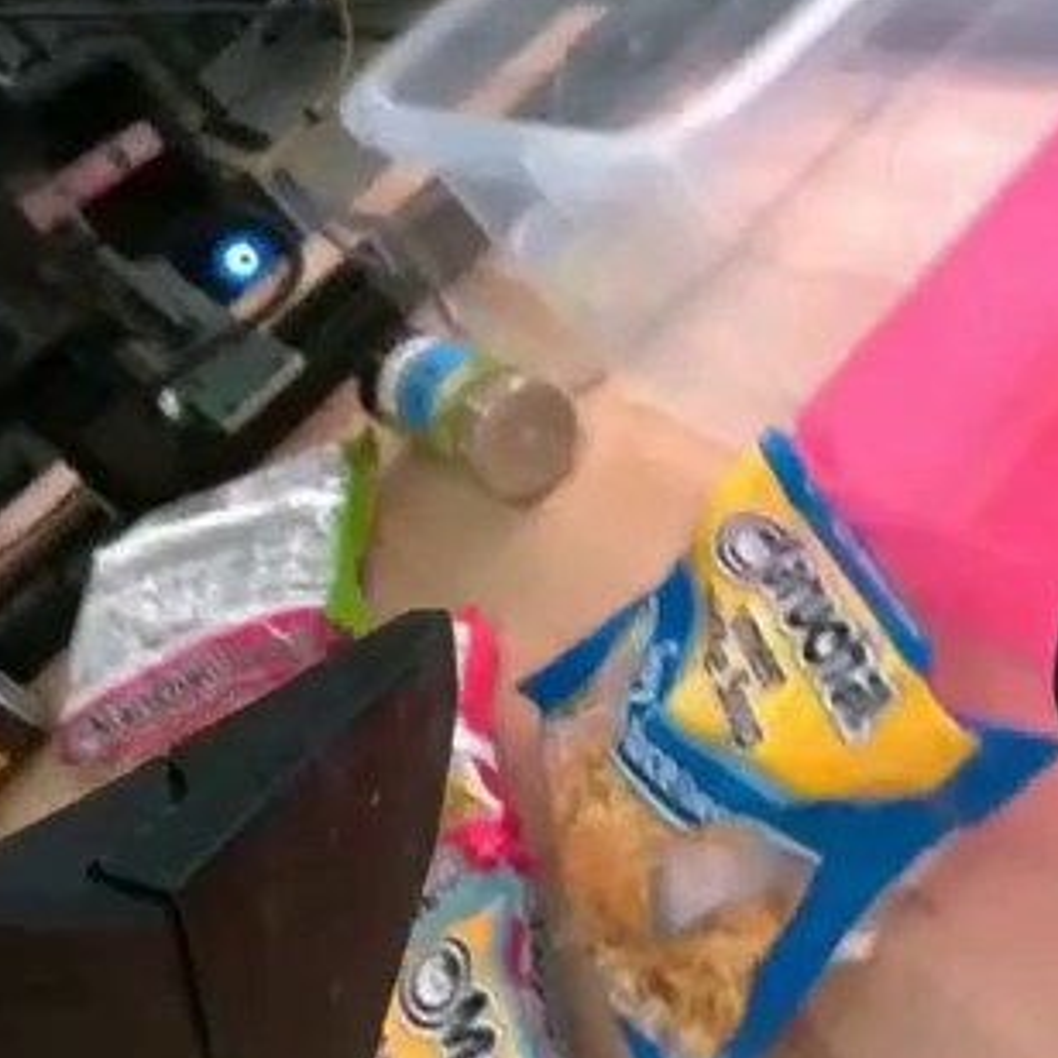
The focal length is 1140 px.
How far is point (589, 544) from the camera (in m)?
0.393
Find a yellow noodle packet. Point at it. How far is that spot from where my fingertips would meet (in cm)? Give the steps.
Where the fingertips would meet: at (793, 670), depth ≈ 10.9 cm
Yellow noodle packet: at (764, 760), depth ≈ 23.0 cm
Ahead = object depth − fingertip depth = 23.0 − 10.9 = 12.1 cm
Right of the fingertips ≈ 0.6 cm
Down from the fingertips ≈ 3.9 cm
Straight-line distance = √(ahead² + right² + down²) = √(12.1² + 0.6² + 3.9²) = 12.7 cm
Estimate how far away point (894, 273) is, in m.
0.307
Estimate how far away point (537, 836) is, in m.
0.320
